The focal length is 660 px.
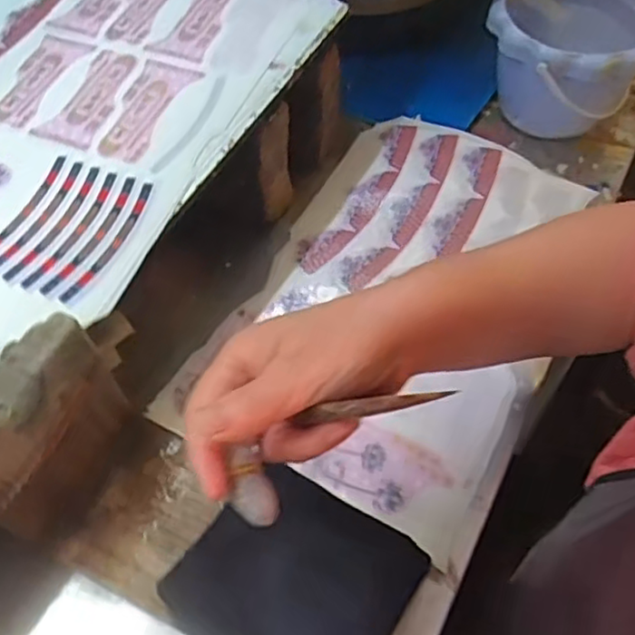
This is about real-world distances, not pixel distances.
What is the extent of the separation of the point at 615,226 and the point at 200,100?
0.325 m

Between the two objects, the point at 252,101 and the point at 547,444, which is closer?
the point at 252,101

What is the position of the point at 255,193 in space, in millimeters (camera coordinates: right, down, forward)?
(-55, -109, 584)

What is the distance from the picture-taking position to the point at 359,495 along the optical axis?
0.485 metres

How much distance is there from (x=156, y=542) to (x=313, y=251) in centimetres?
28.9

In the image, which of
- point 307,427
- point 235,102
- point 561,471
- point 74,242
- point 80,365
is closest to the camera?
point 307,427

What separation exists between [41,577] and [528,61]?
58.1 cm

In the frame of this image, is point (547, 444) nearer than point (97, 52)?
No

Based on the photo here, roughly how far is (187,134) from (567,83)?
1.104ft

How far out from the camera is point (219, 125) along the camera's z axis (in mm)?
513

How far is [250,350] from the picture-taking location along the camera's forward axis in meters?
0.323

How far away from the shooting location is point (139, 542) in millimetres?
455

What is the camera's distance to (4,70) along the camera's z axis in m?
0.575

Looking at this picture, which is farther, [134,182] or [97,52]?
[97,52]

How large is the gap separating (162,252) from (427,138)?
0.291 m

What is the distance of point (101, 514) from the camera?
1.545ft

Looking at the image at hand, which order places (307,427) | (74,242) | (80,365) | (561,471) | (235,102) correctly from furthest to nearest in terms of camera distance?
(561,471), (235,102), (74,242), (80,365), (307,427)

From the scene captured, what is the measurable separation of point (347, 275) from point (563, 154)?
0.258 metres

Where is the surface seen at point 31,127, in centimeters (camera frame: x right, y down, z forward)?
(-22.9, -15.2, 53.1)

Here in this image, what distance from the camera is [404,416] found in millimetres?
519

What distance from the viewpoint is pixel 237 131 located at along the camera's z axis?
51.2 cm

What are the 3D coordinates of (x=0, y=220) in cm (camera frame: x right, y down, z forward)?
(-22.8, -6.9, 47.4)

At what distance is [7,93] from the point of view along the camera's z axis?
0.552 m
